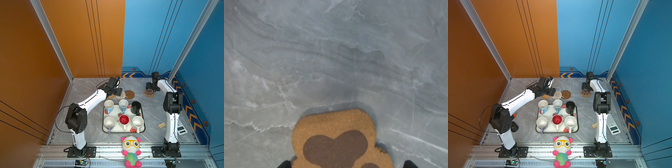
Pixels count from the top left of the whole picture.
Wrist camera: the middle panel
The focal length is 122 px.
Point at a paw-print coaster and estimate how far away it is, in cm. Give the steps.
Location: (339, 157)
Edges: (296, 159), (390, 158)
Span in the image = √((390 − 296)² + (159 − 158)²) = 94 px
Real span ≈ 10.0 cm
Distance from the camera = focal length × real span / span in the image = 122 × 10.0 / 94 = 13.0 cm
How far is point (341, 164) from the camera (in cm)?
13.0
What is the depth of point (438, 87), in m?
0.14
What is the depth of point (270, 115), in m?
0.14
